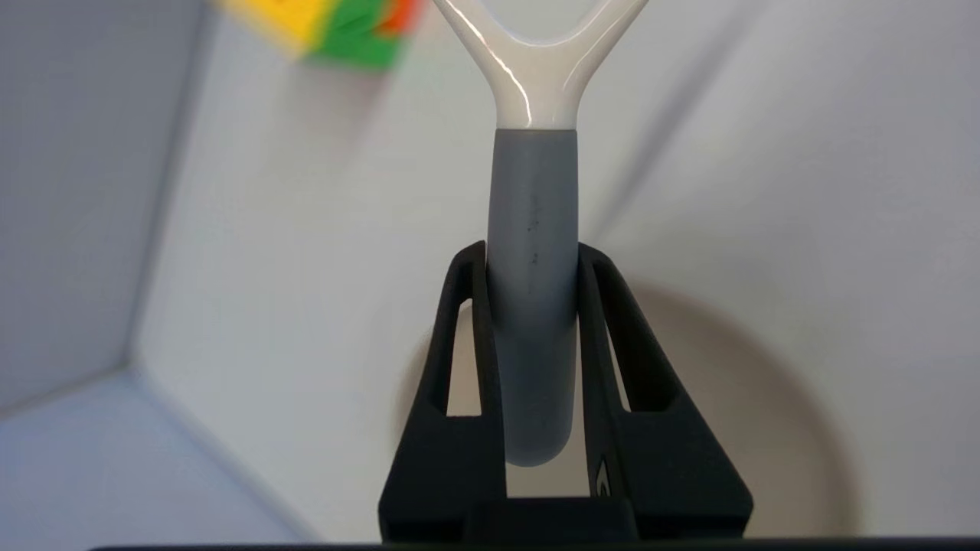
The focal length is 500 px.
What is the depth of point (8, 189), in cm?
26.1
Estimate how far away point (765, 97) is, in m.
0.192
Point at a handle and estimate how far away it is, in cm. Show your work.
Location: (531, 306)
Edge pixels: (540, 41), (540, 464)
Size in pixels = 464 - 41 = 423 px
Physical size ≈ 9.6 cm
Depth = focal length * physical size / size in pixels = 500 * 9.6 / 423 = 11.3 cm
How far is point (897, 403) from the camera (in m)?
0.200
